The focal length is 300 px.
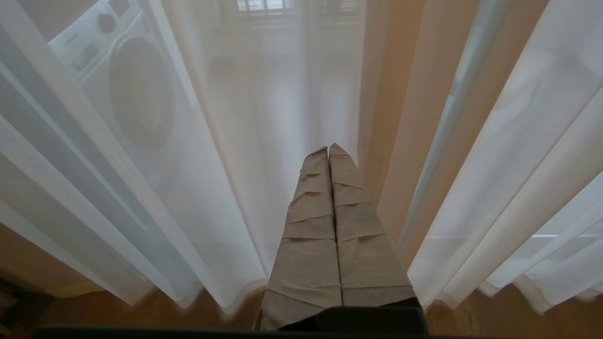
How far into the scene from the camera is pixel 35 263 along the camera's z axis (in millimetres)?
1017

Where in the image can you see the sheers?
[264,117]

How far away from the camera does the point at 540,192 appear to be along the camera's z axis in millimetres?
611

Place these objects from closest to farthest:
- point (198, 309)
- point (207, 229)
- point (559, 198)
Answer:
point (559, 198), point (207, 229), point (198, 309)

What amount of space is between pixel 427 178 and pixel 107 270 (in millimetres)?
1061

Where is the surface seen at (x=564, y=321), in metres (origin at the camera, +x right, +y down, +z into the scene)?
(0.890, 0.517, 1.032)

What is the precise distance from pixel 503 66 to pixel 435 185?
0.815ft

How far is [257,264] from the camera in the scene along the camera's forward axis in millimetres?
1001

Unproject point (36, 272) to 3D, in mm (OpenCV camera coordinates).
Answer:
(-953, 364, 1067)

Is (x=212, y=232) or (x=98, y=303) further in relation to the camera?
(x=98, y=303)

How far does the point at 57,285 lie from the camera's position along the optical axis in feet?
3.750

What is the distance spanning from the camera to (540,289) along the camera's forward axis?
103.9 centimetres

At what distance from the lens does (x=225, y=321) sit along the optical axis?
1.131 meters

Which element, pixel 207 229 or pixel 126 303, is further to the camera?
pixel 126 303

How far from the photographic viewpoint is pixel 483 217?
2.267ft

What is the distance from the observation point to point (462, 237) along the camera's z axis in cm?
76.0

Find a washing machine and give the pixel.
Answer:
(127, 79)

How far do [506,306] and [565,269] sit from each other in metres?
0.229

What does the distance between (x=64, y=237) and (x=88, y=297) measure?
1.576 feet
